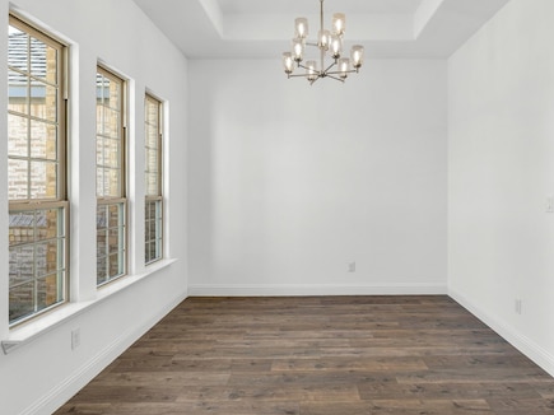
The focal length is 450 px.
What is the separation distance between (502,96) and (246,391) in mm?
3290

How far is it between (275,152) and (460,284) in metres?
2.77

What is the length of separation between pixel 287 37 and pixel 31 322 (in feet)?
12.3

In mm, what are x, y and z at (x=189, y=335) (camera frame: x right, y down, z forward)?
(-799, 1177, 4262)

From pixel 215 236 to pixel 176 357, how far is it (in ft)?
7.54

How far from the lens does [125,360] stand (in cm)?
365

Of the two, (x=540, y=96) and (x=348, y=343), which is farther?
(x=348, y=343)

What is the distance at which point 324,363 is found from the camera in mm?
3459

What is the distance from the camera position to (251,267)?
5.82 metres

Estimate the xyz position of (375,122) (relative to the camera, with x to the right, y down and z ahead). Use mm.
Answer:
(1256, -1081, 5653)

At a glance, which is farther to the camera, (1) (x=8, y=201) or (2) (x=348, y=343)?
(2) (x=348, y=343)

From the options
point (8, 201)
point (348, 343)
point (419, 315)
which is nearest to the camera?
point (8, 201)

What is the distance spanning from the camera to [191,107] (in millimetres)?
5816

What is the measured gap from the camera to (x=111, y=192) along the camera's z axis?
3916mm

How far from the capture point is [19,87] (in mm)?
2687

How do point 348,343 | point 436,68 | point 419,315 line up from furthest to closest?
point 436,68 > point 419,315 > point 348,343

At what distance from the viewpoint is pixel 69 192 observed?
312 cm

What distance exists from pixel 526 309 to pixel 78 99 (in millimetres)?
3691

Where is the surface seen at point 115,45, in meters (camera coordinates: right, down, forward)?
(-1.26, -1.28, 3.65)

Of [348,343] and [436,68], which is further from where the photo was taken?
[436,68]

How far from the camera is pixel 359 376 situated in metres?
3.19

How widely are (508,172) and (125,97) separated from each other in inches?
136

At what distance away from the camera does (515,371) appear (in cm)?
318
